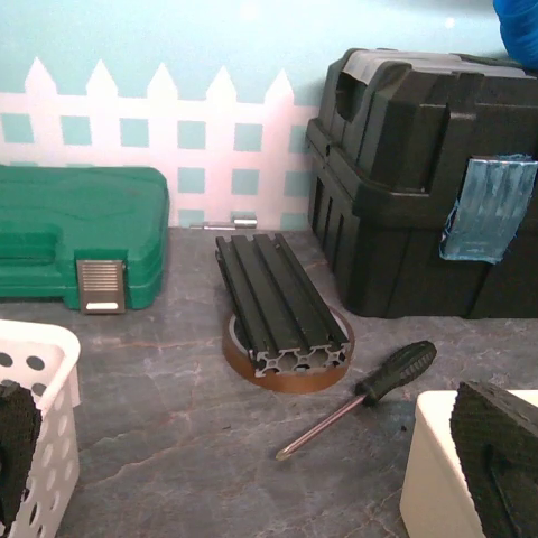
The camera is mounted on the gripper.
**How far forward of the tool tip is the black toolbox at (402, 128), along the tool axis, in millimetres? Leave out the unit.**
220

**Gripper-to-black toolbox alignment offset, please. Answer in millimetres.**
right: 97, up: 36

